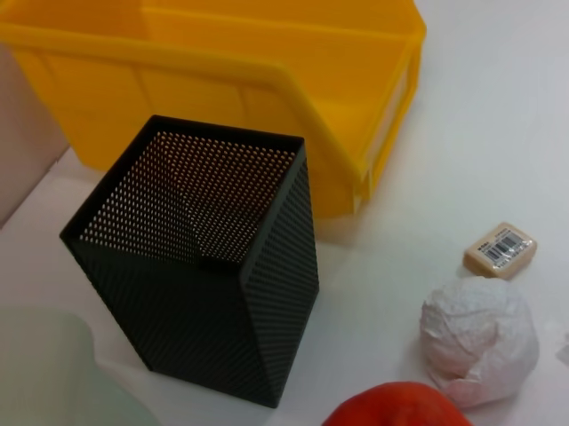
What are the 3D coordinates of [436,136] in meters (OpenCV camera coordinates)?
(0.107, -0.054, 0.369)

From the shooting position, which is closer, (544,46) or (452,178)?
(452,178)

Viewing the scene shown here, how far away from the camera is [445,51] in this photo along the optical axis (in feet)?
1.416

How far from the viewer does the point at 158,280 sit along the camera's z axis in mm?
193

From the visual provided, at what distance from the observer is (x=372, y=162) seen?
29.5 centimetres

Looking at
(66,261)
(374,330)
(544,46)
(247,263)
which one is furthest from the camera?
(544,46)

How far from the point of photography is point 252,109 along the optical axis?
0.264m

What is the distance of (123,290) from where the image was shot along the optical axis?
210mm

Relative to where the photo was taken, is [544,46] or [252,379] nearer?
[252,379]

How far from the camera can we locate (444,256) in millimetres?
303

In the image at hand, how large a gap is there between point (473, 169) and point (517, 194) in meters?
0.031

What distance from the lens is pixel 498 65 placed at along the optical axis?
0.412m

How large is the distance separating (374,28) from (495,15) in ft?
0.561

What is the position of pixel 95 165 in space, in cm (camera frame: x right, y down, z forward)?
(-12.6, -3.5, 37.4)

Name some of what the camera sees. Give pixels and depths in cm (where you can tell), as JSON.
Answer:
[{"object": "eraser", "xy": [500, 249], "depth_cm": 28.7}, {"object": "pen holder", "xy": [205, 267]}, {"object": "paper ball", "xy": [480, 337], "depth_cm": 22.8}]

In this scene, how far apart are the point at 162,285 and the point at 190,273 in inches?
0.75

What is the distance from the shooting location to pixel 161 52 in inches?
10.02

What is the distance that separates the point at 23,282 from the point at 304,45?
0.234 m
